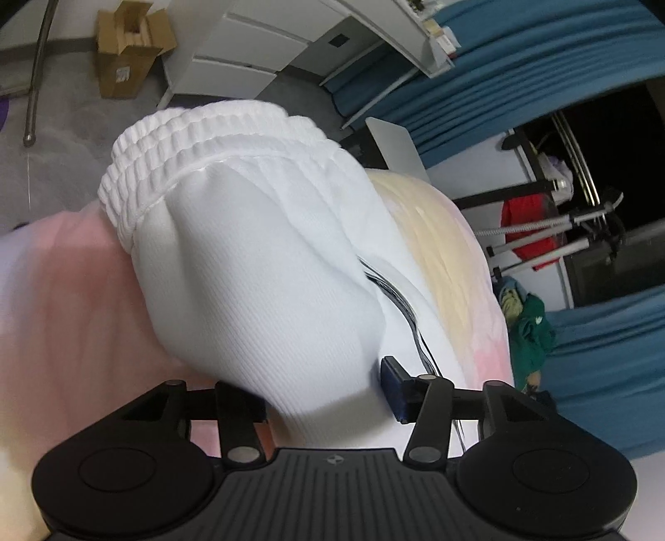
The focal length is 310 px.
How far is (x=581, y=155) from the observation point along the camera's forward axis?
4.596ft

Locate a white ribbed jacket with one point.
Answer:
[258, 258]

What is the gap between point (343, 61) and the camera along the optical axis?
65.35 inches

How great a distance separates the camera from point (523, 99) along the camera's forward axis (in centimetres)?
131.0

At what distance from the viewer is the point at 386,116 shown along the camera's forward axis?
5.769 ft

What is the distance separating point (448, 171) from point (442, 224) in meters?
1.590

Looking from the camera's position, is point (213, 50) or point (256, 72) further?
point (256, 72)

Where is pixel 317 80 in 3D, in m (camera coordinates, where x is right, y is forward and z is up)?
(-0.098, 1.800, 1.479)

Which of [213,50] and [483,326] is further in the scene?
[213,50]

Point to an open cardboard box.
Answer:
[124,50]

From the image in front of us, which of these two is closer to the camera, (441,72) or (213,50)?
(213,50)

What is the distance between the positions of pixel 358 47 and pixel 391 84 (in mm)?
353

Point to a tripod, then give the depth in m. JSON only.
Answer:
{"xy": [569, 247], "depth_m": 1.005}

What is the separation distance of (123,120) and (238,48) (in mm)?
481

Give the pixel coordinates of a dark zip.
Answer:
(399, 300)

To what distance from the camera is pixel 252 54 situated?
33.12 inches

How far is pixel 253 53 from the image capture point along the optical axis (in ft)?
2.754

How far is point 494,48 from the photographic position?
4.143 feet

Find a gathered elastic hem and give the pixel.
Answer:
[200, 141]

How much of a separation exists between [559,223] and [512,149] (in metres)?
0.740

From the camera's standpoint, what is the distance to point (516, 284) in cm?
152.6

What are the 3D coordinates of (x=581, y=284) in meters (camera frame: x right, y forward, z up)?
(1.650, 1.578, 0.064)
